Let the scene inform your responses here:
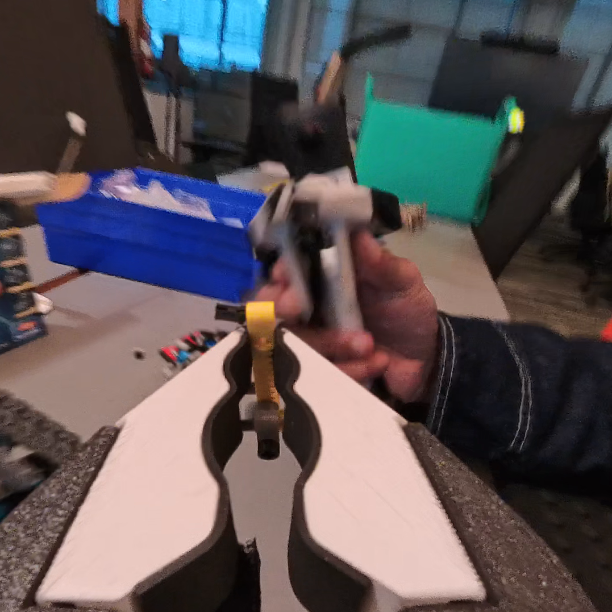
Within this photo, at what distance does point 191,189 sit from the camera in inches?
29.33

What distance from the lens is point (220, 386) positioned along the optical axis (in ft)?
0.338

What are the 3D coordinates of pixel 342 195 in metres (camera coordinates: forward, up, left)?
(0.224, 0.049, -0.015)

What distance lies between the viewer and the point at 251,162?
145.11 inches

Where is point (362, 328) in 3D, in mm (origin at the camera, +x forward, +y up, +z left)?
(284, -15, -33)

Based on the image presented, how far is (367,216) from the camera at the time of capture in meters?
0.246

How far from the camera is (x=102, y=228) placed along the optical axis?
57.1 centimetres

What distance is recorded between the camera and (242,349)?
0.398 feet

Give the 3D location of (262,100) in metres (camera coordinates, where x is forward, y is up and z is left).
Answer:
(3.661, 1.482, 0.350)

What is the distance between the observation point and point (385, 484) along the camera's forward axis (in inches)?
3.09

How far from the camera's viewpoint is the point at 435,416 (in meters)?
0.322

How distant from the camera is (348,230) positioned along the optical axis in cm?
24.3
